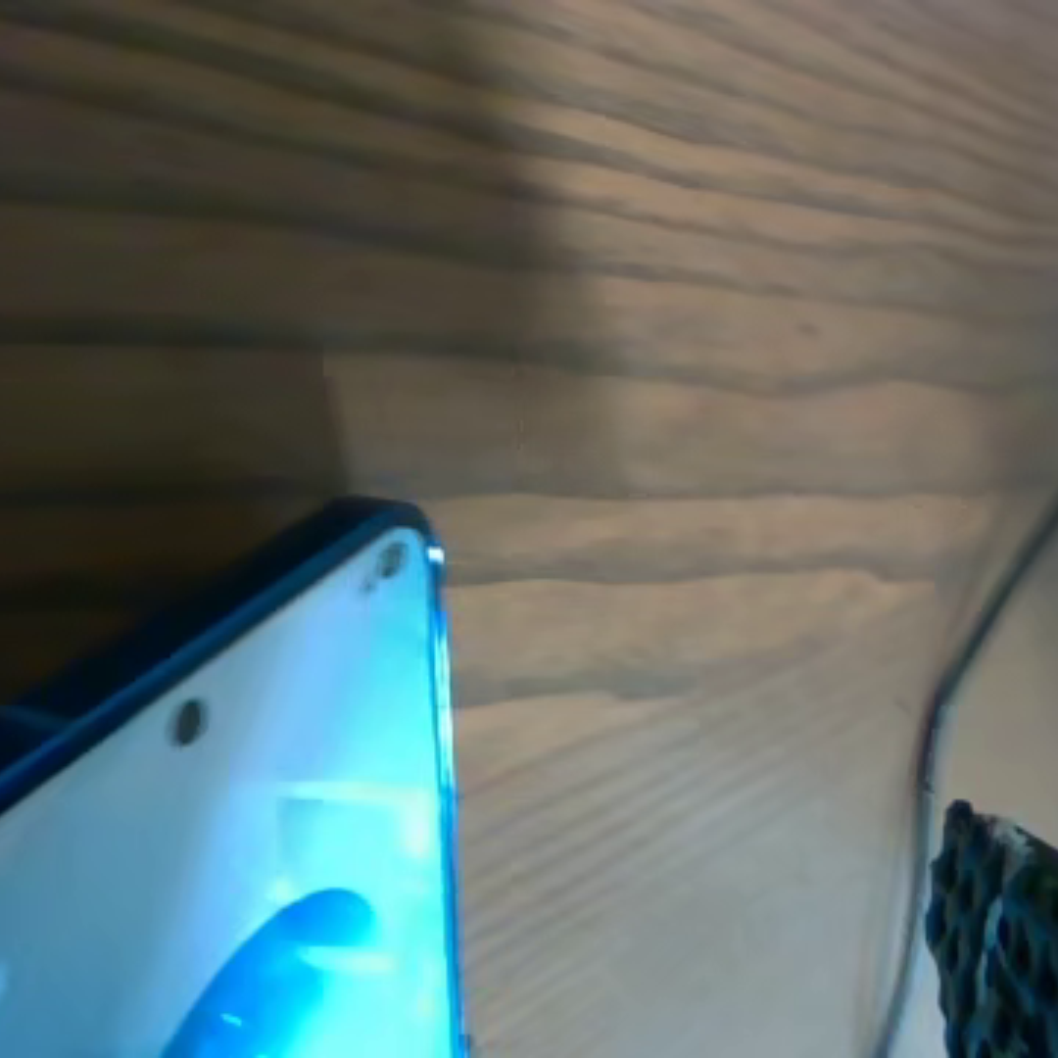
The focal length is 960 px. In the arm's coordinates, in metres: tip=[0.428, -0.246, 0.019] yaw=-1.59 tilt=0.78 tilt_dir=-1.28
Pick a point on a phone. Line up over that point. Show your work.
Phone: at (148, 880)
Where the gripper would land: (415, 808)
Error right in the picture: about -0.032 m
Error up in the picture: about 0.008 m, ignoring height (the point only appears below the landing spot because of the viewpoint)
Picture right, in the arm's axes = (cos(yaw), sin(yaw)) = (cos(-1.59), sin(-1.59)) = (-0.019, -1.000)
Picture up, in the arm's axes = (-sin(yaw), cos(yaw)) = (1.000, -0.019)
Move = error right * picture right + error up * picture up = -0.032 * (-0.019, -1.000) + 0.008 * (1.000, -0.019) = (0.009, 0.032) m
Goal = tip + move = (0.428, -0.246) + (0.009, 0.032) = (0.437, -0.214) m
Length of the move = sqrt(0.009^2 + 0.032^2) = 0.033 m
Lined up before the move (within 0.02 m)? 0.033 >= 0.02, so no
